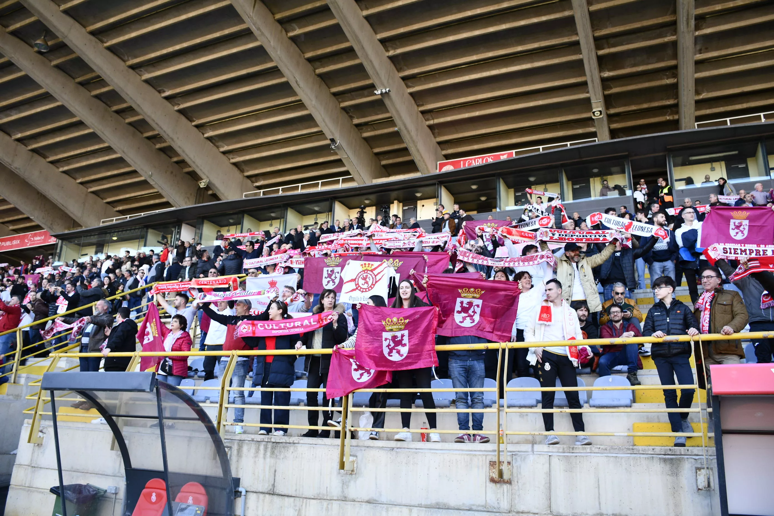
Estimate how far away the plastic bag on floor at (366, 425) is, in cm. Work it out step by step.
Edges: (366, 411), (365, 440)
Physical span ≈ 35.3 cm
Apparent span = sqrt((366 - 365)^2 + (440 - 411)^2) = 29 px
Focal length ≈ 600 px
Depth = focal length * physical span / apparent span = 600 * 35.3 / 29 = 730.3 cm
